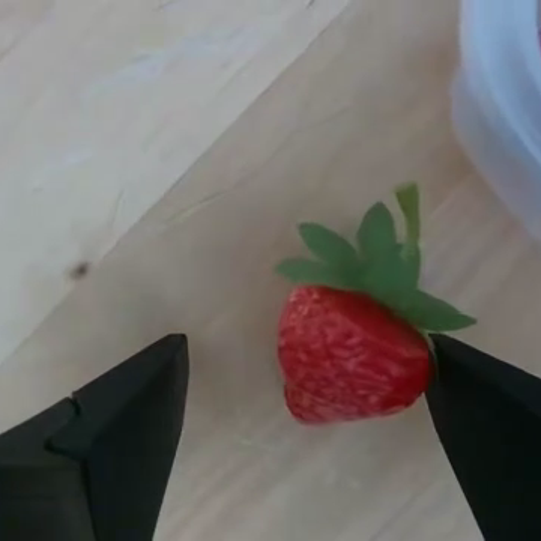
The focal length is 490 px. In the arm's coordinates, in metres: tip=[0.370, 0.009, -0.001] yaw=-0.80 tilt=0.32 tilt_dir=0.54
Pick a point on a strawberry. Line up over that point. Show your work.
Strawberry: pixel (358, 317)
Spot straight below the gripper: (308, 360)
Error right in the image ≈ 0.008 m
Error up in the image ≈ 0.011 m
Image right, in the arm's axes = (cos(yaw), sin(yaw)) = (cos(-0.80), sin(-0.80)) = (0.697, -0.717)
Image up, in the arm's axes = (-sin(yaw), cos(yaw)) = (0.717, 0.697)
Move = error right × image right + error up × image up = 0.008 × (0.697, -0.717) + 0.011 × (0.717, 0.697) = (0.013, 0.002) m
Goal = tip + move = (0.370, 0.009) + (0.013, 0.002) = (0.383, 0.011) m
Distance to move = √(0.013² + 0.002²) = 0.013 m
Lined up before the move (within 0.02 m)? 0.013 < 0.02, so yes
